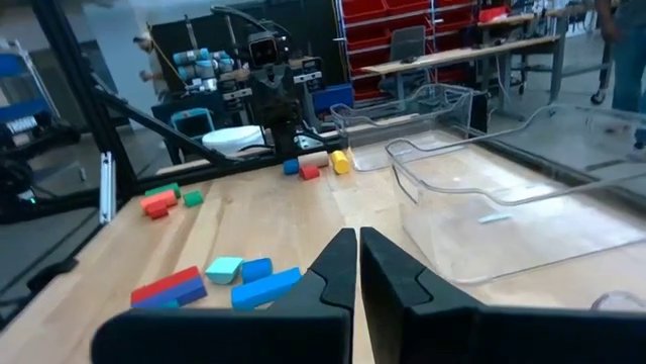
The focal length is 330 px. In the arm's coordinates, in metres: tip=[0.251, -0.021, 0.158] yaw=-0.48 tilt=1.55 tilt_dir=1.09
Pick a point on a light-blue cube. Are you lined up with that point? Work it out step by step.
Light-blue cube: at (223, 269)
Where the gripper would land if lowered straight down: below the picture
Gap right in the picture: about -0.166 m
Gap up in the picture: about 0.220 m
Picture right, in the arm's axes = (cos(yaw), sin(yaw)) = (cos(-0.48), sin(-0.48)) = (0.887, -0.462)
Picture up, in the arm's axes = (-sin(yaw), cos(yaw)) = (0.462, 0.887)
Move = gap right * picture right + gap up * picture up = -0.166 * (0.887, -0.462) + 0.220 * (0.462, 0.887) = (-0.046, 0.272) m
Goal = tip + move = (0.251, -0.021) + (-0.046, 0.272) = (0.205, 0.251) m
Length of the move = sqrt((-0.046)^2 + 0.272^2) = 0.276 m
Lined up (within 0.02 m)? 0.276 >= 0.02, so no
